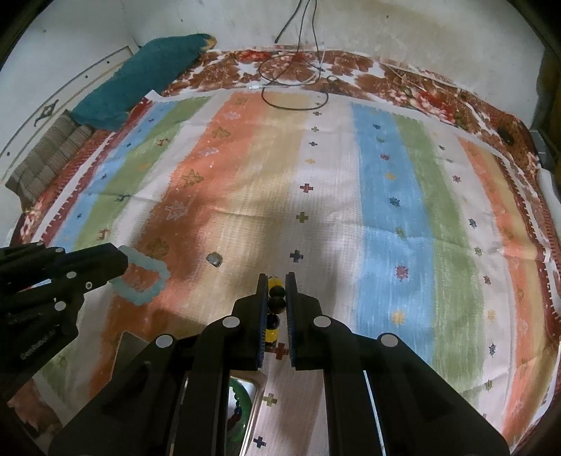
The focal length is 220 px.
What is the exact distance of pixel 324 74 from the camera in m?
0.559

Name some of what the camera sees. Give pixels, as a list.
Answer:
- black-and-yellow bead bracelet (275, 298)

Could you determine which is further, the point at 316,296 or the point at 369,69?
the point at 369,69

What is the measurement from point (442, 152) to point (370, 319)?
0.440 meters

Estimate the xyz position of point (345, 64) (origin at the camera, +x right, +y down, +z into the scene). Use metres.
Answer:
(0.236, -0.590, 0.575)

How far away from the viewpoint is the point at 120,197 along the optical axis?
1.068 feet

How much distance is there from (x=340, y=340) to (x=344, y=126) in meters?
0.448

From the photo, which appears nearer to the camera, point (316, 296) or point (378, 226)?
point (316, 296)

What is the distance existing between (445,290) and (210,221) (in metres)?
0.347

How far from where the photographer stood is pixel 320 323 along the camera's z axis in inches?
3.03

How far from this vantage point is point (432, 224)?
0.279 metres

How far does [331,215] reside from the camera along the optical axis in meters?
0.291

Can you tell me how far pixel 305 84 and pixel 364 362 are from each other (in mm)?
677

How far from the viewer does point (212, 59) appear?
65.0 cm

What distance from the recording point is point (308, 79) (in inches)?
21.60

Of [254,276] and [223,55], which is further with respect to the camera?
[223,55]

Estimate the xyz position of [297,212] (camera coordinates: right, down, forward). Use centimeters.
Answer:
(2.4, -2.4, 29.6)

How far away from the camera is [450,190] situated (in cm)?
32.1
